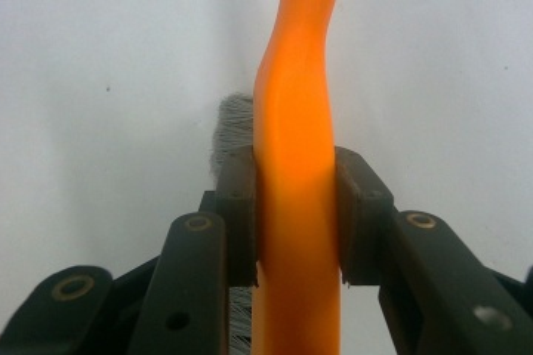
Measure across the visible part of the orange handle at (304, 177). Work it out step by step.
True span ≈ 2.0 cm
Endpoints: (258, 177), (333, 177)
Apparent span = 333 - 258 = 75 px
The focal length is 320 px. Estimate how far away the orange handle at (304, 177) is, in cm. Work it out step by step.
Distance = focal length * true span / apparent span = 320 * 2.0 / 75 = 8.5 cm
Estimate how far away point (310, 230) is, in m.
0.09
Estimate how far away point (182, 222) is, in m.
0.07
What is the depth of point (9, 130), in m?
0.15
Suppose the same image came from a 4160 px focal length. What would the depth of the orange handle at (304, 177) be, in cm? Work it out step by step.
Distance = focal length * true span / apparent span = 4160 * 2.0 / 75 = 110.9 cm
